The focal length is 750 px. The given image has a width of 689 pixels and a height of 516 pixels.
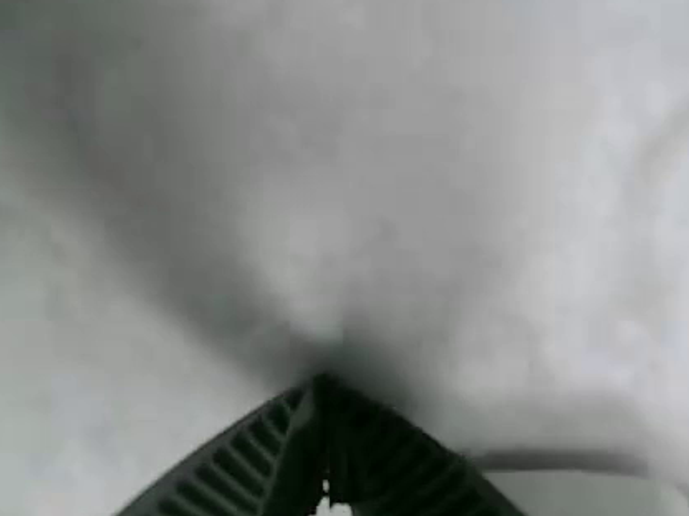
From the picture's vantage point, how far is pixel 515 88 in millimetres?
82

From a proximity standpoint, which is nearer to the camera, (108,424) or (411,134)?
(411,134)

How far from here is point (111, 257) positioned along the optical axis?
0.379 ft

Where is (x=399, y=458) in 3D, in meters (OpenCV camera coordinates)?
(0.008, 0.028, 0.104)

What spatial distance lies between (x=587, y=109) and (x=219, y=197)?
1.90 inches

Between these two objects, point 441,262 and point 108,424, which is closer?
point 441,262

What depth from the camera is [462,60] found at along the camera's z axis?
82mm

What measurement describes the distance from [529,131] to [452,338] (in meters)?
0.03

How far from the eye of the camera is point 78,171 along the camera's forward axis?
0.11 metres

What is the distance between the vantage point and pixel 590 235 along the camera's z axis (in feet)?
0.30

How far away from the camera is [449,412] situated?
115 millimetres

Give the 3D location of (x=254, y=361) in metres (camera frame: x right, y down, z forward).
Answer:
(-0.014, 0.016, 0.119)

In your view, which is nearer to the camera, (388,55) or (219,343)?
(388,55)

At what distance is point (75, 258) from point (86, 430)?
0.149 feet

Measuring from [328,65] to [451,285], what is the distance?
34mm

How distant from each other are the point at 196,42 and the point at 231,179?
1.9 centimetres

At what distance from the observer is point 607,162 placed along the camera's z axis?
0.278 feet

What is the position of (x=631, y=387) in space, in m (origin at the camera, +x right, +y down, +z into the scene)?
(0.039, 0.018, 0.102)

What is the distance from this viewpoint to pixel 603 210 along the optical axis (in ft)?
0.29

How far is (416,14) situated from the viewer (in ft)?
0.26
